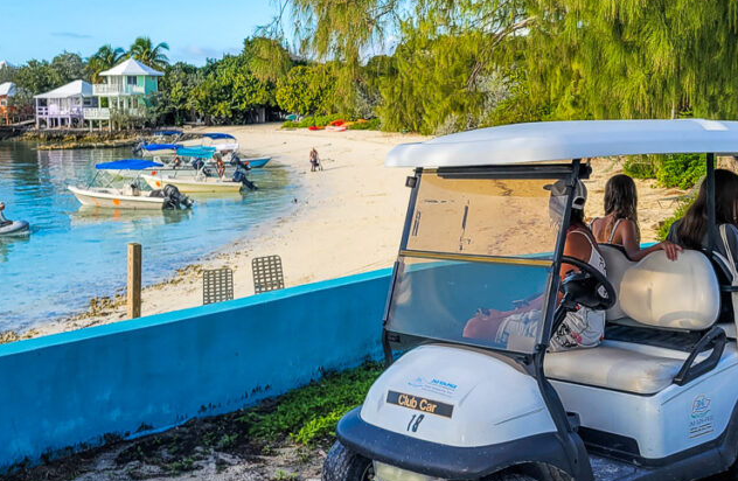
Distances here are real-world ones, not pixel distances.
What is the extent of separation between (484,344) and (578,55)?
7.94 meters

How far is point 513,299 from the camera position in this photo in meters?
4.44

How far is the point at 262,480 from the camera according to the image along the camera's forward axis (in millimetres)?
5692

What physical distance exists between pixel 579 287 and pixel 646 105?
22.9 ft

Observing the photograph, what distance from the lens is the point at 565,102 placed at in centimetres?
1262

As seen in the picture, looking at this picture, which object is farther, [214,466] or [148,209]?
[148,209]

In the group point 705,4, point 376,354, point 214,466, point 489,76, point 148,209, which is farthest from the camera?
point 148,209

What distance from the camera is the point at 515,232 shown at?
14.9 feet

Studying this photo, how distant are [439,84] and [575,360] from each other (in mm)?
7695

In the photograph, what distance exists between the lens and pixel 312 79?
11.6 meters

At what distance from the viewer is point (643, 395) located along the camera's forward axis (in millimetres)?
4747

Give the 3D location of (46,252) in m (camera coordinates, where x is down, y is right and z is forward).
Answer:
(0.40, -10.51, 30.20)

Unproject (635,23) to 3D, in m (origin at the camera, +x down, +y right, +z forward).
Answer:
(-2.41, 2.97, 10.41)

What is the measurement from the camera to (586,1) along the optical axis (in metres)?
10.4

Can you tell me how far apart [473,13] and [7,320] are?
12.7m

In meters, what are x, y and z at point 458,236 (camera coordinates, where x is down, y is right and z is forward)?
(-0.02, 0.44, 4.66)

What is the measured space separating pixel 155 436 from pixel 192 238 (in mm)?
25804

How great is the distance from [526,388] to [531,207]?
2.81ft

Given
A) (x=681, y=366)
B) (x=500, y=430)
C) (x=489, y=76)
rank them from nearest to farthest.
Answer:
(x=500, y=430)
(x=681, y=366)
(x=489, y=76)

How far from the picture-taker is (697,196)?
5.59 metres

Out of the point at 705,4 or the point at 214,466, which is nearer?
the point at 214,466

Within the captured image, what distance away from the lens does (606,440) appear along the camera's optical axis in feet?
16.0

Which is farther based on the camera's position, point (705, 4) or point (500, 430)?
point (705, 4)
